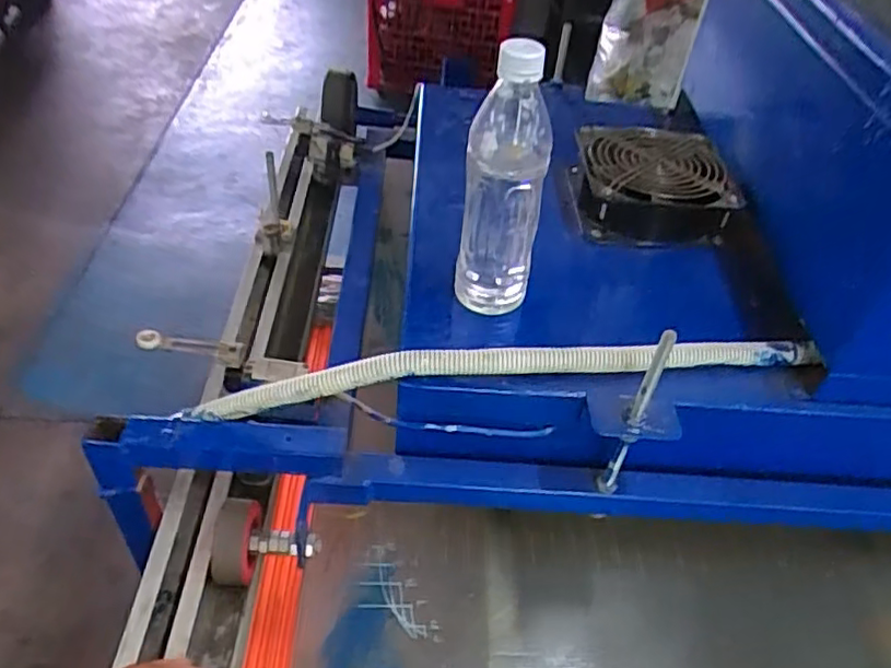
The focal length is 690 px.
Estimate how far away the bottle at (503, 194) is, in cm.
54.3
